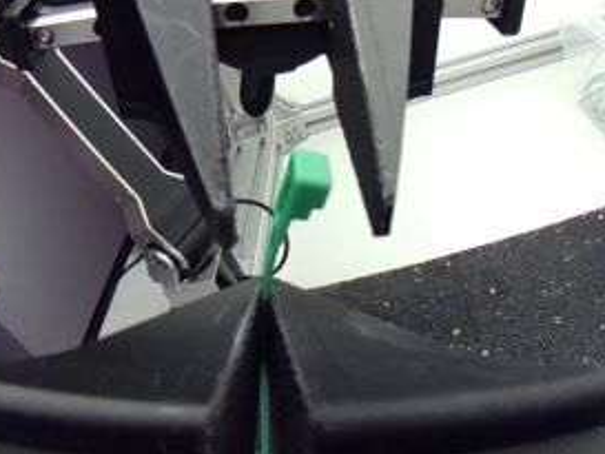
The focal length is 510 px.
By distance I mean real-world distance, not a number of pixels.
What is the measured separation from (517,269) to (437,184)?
185 mm

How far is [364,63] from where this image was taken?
0.099 metres

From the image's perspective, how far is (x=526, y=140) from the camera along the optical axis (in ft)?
1.963

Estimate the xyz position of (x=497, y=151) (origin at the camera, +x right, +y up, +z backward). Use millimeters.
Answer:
(249, 90, -604)

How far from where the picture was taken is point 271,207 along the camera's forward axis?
2.183 ft

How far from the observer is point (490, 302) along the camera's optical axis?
1.421ft

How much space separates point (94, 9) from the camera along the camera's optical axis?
0.121m

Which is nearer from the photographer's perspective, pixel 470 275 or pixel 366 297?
pixel 470 275

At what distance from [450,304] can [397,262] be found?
9.6 centimetres

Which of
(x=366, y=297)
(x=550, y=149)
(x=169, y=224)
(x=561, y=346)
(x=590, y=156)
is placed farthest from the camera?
(x=550, y=149)

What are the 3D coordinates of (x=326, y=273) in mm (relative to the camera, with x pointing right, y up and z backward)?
(27, -52, -560)

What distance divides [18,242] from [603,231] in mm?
1577

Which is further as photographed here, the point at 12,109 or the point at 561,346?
the point at 12,109

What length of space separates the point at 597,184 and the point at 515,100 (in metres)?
0.223

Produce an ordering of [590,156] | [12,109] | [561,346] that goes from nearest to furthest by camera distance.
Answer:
[561,346] < [590,156] < [12,109]

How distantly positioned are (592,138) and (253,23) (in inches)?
22.03

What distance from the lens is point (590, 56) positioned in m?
0.484

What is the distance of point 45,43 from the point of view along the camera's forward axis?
132mm

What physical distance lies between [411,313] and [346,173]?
27.7cm

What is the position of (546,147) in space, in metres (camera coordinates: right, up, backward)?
(0.305, 0.090, -0.571)

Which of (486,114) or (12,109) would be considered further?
(12,109)

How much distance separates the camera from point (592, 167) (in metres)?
0.516

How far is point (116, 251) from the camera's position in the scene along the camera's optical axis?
191.7 centimetres
